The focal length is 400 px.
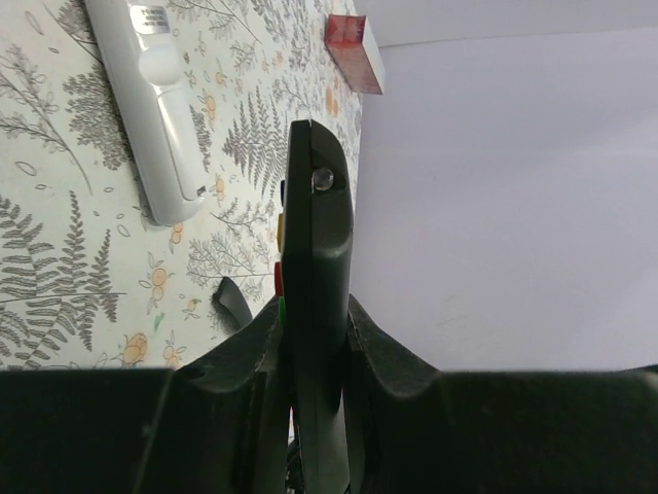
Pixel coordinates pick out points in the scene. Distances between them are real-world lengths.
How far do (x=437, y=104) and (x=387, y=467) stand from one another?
897 mm

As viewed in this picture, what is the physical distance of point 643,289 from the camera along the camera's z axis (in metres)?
0.709

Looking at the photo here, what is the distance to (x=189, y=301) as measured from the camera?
279 millimetres

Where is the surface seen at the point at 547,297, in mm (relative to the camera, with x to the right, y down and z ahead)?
(425, 89, 751)

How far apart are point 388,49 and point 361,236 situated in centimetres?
42.0

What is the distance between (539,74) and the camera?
0.798 m

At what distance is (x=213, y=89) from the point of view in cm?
29.3

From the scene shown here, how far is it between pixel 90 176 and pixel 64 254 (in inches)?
1.57

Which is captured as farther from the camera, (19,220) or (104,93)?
(104,93)

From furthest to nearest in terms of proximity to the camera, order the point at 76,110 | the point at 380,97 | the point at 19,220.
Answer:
the point at 380,97 → the point at 76,110 → the point at 19,220

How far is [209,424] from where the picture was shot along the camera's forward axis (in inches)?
1.62

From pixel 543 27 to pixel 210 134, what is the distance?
2.628 ft

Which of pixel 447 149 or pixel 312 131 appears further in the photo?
pixel 447 149

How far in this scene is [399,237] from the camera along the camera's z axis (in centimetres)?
83.8

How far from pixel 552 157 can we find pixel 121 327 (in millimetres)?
818

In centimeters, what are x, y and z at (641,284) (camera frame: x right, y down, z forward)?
(57.1, 6.0, 71.0)

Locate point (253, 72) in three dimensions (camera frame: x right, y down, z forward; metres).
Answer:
(-0.059, -0.157, 0.353)

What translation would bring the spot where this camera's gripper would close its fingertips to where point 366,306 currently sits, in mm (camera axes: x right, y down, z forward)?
(96, 97, 691)

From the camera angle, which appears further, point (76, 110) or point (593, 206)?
point (593, 206)

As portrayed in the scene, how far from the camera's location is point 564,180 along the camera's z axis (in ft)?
2.507

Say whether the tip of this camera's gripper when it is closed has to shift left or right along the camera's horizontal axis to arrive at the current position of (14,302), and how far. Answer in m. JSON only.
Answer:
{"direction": "left", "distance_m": 0.122}

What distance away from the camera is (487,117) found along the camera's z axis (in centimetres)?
81.7

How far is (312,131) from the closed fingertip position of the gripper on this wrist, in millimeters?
71

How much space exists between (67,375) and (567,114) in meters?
0.936

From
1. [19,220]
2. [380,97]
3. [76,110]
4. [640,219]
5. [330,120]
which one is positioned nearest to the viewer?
[19,220]

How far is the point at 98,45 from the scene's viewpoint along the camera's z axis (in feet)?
0.631

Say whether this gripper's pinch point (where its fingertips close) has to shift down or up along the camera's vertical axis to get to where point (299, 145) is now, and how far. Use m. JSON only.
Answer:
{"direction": "up", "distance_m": 0.042}
